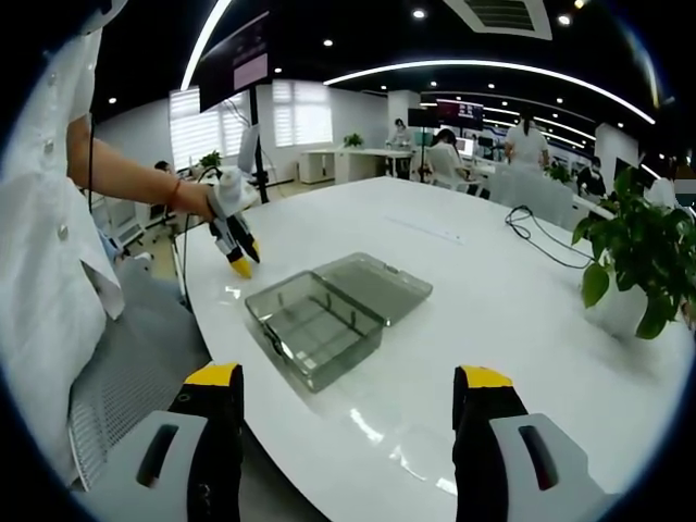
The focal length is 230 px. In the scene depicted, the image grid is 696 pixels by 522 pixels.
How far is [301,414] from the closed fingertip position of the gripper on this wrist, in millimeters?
135

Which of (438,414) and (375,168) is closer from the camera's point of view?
(438,414)

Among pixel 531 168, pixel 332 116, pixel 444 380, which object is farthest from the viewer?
pixel 332 116

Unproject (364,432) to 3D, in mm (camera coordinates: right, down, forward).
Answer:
(16, 166, 187)

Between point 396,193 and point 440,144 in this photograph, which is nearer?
point 396,193

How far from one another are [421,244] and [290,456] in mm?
500

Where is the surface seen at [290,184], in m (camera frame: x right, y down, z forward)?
(-1.304, -1.861, 4.876)

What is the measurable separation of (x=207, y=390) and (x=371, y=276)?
1.005ft

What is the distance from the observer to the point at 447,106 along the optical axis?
206.3 cm

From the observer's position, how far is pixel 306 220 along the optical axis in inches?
27.46

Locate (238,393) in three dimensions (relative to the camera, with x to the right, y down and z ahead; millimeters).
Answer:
(-71, 83, 121)

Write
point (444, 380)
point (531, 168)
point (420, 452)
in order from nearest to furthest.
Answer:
point (420, 452) < point (444, 380) < point (531, 168)

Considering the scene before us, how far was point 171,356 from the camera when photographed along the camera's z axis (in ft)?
0.71

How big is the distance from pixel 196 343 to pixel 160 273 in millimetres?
2313

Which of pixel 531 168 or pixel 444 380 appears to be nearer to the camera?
pixel 444 380

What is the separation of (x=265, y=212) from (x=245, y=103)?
4.83 m

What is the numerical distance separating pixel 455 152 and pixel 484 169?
760 mm

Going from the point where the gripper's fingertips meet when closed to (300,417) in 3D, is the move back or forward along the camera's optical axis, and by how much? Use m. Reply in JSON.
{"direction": "forward", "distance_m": 0.076}

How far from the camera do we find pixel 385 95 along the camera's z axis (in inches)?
216.46

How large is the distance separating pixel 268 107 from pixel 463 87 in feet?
15.53

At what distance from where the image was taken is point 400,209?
77.1cm

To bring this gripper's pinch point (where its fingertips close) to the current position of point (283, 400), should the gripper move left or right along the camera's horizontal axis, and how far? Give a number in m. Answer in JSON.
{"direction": "left", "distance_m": 0.077}

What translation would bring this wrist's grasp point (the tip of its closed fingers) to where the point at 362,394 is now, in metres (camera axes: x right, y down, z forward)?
(0.012, 0.080, 0.102)

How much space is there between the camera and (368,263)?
41.2cm

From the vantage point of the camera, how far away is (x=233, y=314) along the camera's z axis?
33.8 centimetres

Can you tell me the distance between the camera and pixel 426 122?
3.07 metres

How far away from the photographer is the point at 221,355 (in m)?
0.27
